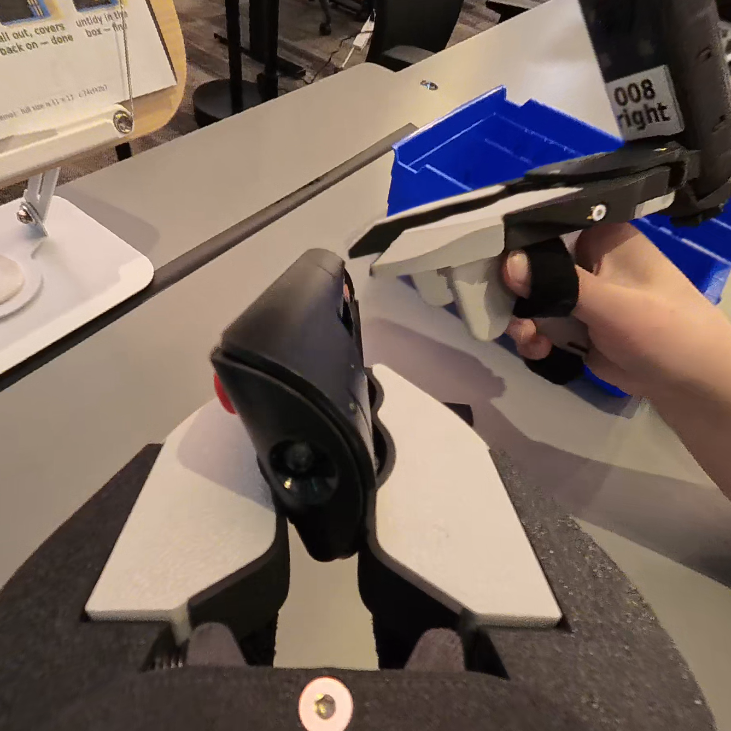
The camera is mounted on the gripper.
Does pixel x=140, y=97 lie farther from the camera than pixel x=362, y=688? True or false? true
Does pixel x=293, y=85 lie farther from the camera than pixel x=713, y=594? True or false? true
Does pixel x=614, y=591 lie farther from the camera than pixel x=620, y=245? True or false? false
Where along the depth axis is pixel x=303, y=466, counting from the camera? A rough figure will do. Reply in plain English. Approximately 3 inches.
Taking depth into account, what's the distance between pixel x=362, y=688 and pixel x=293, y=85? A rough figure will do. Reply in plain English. It's about 105 inches.
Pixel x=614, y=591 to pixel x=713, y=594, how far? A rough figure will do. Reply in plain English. That's roughly 13 inches.
